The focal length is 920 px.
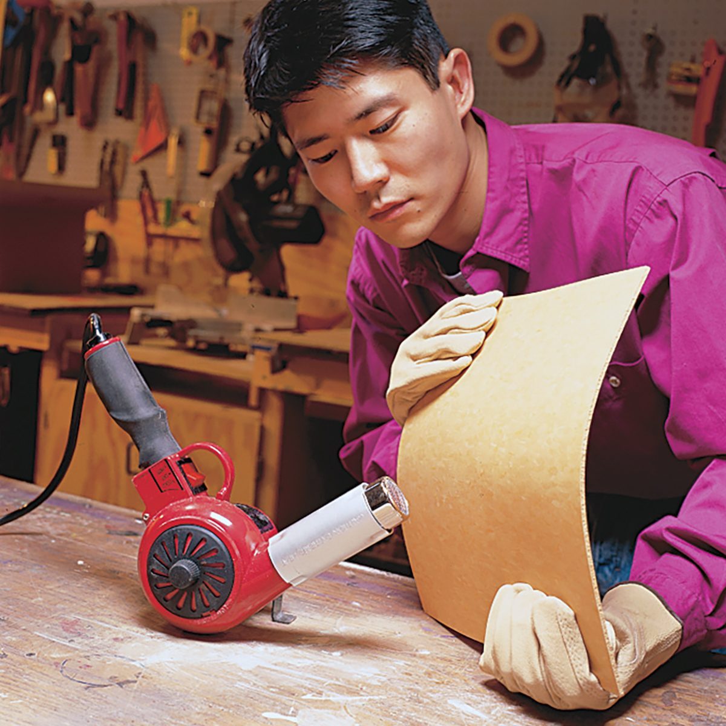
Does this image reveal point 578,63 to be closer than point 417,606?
No

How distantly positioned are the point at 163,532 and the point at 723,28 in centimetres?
222

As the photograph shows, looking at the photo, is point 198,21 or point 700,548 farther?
point 198,21

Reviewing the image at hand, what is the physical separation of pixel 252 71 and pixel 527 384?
532 millimetres

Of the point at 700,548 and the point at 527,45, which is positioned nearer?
the point at 700,548

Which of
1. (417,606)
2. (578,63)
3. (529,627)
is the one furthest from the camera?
(578,63)

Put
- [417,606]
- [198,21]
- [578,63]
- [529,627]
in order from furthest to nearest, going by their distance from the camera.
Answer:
1. [198,21]
2. [578,63]
3. [417,606]
4. [529,627]

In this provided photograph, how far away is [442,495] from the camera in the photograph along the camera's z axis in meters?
0.87

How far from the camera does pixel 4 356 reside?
2756 millimetres

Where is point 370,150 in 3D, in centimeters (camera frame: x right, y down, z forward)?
(1, -23, 101)

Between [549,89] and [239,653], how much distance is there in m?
2.24

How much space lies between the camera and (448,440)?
866mm

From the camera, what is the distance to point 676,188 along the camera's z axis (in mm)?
976

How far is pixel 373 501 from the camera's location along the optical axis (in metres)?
0.82

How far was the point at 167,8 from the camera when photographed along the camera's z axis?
3.41 metres

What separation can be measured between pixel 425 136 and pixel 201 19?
2556 mm

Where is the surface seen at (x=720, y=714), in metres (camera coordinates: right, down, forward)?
(0.30, 0.30, 0.79)

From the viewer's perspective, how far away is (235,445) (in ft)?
7.80

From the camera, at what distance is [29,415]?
9.25 ft

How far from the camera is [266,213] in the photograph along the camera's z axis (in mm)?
2861

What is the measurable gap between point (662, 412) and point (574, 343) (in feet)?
1.15

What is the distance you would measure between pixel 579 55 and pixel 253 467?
1.44m

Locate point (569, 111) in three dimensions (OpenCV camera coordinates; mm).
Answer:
(574, -702, 2574)
